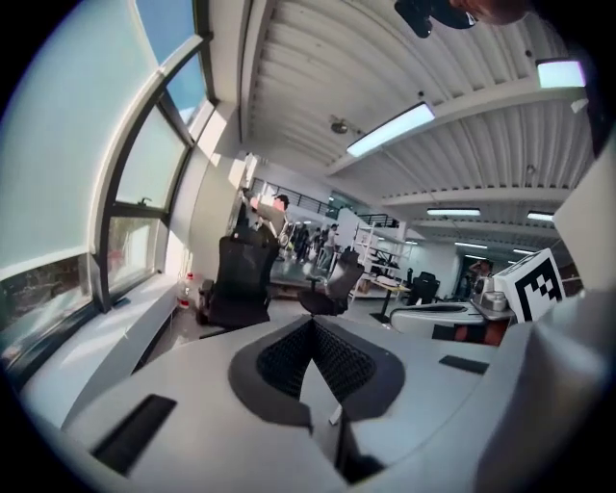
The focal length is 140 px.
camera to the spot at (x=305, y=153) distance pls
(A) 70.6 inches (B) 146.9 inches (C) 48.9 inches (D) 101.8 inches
D
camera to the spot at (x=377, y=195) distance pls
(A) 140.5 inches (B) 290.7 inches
A
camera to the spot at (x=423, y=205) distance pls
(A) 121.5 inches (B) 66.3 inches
A
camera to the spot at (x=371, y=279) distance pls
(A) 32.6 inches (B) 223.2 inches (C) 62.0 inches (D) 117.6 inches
D
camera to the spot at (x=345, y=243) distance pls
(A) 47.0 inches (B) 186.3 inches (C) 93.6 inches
B
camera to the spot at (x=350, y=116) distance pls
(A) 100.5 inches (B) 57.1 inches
B
